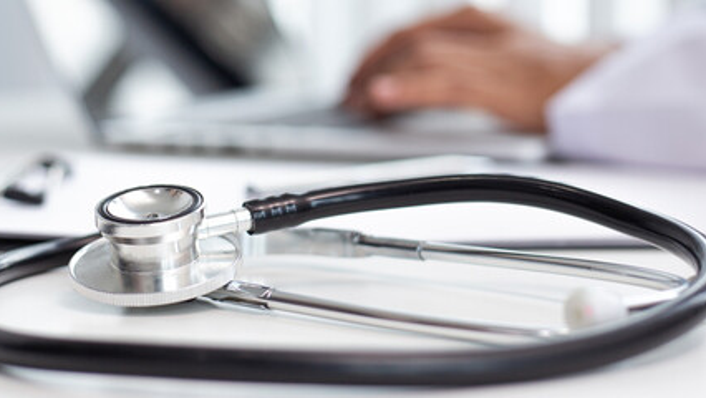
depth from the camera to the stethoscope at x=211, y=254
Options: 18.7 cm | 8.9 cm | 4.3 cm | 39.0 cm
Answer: 39.0 cm
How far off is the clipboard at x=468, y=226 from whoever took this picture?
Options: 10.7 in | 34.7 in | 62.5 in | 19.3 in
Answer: 19.3 in
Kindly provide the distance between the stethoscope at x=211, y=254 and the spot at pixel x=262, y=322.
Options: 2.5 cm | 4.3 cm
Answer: 2.5 cm
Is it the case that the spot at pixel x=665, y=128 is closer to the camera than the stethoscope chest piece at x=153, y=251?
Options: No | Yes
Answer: No
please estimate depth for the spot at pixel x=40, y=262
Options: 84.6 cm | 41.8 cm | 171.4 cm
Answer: 41.8 cm
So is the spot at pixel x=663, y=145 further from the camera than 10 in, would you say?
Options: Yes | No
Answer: Yes
